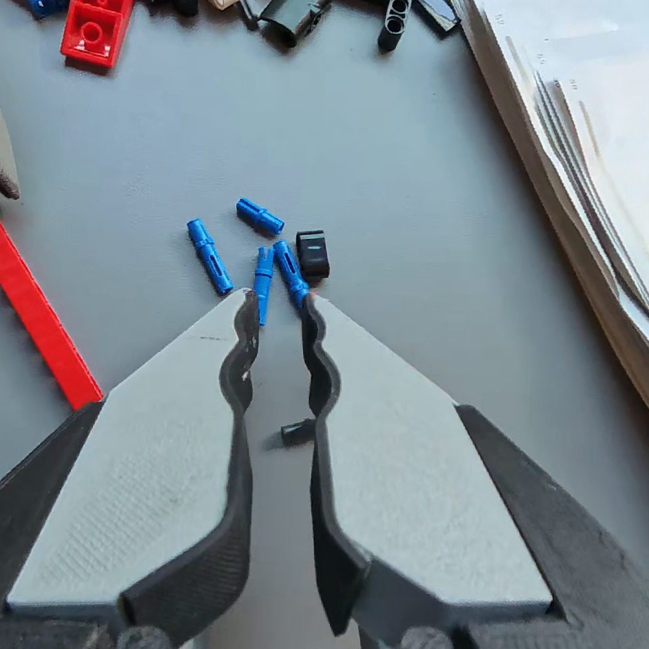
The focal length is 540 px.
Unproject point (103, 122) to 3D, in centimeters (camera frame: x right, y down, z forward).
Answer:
(-7.1, -6.3, 16.8)

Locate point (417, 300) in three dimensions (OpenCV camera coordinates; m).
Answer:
(0.029, -0.007, 0.178)

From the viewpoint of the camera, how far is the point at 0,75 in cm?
16.5

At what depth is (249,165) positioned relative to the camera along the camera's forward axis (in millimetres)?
176

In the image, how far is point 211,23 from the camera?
18.3 cm

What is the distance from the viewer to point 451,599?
0.210 ft

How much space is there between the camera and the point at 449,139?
0.630 ft

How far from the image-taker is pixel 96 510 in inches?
2.81

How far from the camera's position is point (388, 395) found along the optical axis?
0.325 feet

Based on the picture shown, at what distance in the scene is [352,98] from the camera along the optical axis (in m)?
0.19

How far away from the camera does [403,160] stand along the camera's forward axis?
0.614 ft
